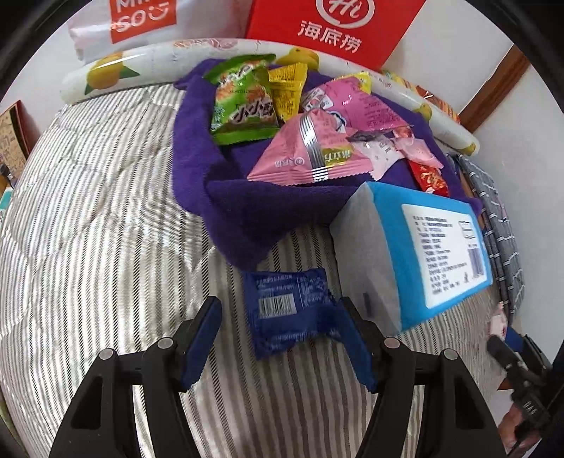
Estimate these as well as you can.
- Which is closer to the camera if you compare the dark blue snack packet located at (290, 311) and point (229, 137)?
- the dark blue snack packet located at (290, 311)
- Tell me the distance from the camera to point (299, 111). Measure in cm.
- 19.4 centimetres
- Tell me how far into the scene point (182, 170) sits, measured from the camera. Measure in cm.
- 10.9 centimetres
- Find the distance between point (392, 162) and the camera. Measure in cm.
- 20.5 centimetres
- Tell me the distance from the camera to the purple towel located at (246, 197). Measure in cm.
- 11.3 centimetres
